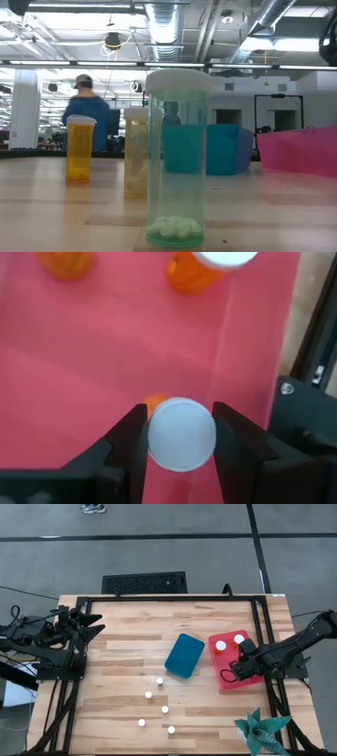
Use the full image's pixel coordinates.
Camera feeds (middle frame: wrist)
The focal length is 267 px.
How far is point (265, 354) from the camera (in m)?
0.220
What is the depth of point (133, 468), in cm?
7.3
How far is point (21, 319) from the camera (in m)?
0.190
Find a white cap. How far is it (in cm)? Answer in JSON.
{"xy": [184, 435], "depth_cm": 9.7}
